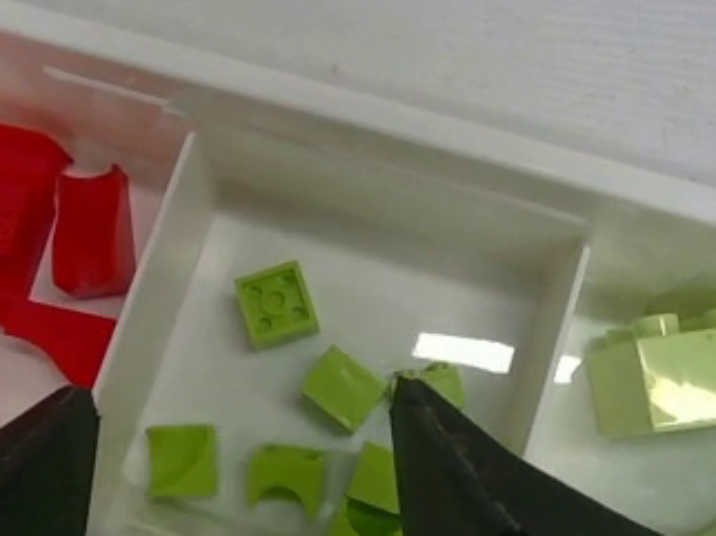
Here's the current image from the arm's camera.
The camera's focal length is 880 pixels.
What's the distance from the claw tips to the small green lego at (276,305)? The small green lego at (276,305) is 2.3 inches away.
